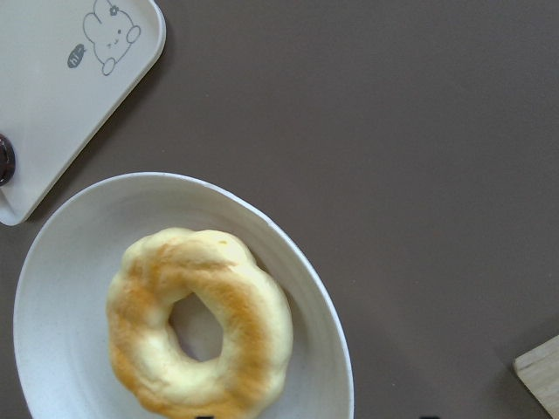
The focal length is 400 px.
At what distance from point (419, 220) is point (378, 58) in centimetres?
12.2

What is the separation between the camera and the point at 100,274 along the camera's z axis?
23.1 centimetres

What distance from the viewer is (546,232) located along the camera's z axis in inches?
10.43

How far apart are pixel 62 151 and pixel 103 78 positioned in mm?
92

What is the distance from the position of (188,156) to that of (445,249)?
0.752 feet

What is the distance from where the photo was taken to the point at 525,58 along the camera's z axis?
0.853 feet

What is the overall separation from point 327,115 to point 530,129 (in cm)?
13.7

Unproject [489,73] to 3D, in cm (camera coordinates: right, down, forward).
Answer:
(13.9, -9.0, 26.9)

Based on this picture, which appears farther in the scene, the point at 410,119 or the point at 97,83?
the point at 97,83

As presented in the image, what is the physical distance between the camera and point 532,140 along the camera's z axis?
0.862 ft

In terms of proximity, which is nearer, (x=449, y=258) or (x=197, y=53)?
(x=449, y=258)

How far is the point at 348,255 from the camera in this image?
318 mm

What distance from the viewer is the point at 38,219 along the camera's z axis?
450mm

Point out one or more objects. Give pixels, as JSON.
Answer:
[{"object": "donut", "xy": [201, 324]}]

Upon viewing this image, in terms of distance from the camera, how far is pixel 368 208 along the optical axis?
0.308m

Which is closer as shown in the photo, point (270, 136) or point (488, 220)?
point (488, 220)

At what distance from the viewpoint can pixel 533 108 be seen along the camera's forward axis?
26.1 centimetres

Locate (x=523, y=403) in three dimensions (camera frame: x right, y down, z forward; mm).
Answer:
(170, 137, 280)
